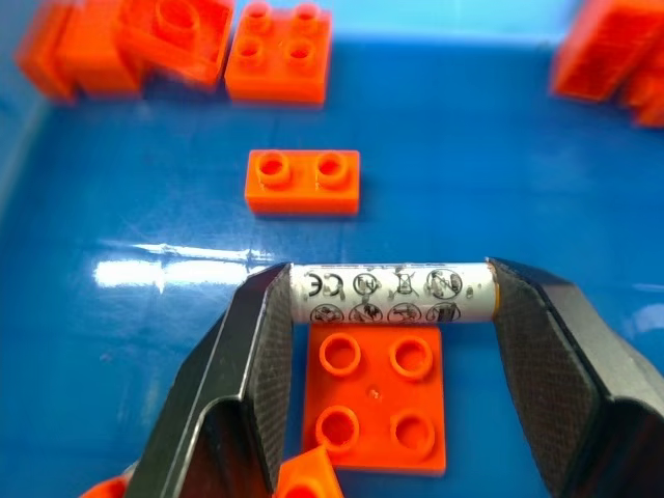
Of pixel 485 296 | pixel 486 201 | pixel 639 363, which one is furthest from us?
pixel 486 201

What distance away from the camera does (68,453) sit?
104 millimetres

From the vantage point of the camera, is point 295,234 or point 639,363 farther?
point 295,234

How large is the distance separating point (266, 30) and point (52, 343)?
12.2 cm

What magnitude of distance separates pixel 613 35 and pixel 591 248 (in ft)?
0.216

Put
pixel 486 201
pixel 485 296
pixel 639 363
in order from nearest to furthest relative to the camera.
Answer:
pixel 639 363, pixel 485 296, pixel 486 201

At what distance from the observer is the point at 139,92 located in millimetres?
149

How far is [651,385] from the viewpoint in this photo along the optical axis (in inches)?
2.29

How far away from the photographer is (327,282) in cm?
10.2

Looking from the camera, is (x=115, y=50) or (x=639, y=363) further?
(x=115, y=50)

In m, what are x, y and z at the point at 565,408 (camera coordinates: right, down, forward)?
(0.039, 0.026, 0.066)

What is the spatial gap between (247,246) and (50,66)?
90 mm

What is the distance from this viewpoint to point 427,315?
0.327 feet

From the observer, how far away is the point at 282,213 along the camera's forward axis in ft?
0.428

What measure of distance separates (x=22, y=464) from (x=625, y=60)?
0.209m

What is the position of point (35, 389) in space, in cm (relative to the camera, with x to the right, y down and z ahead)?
(-7.9, 3.8, 11.0)

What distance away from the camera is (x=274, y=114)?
5.75 inches

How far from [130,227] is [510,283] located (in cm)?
11.2

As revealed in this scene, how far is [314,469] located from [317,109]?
0.114 metres

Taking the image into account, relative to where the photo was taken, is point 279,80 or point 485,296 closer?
point 485,296

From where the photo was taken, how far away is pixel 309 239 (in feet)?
0.414

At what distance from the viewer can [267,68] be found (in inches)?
5.54

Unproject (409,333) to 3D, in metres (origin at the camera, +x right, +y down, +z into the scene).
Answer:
(0.021, 0.021, 0.102)
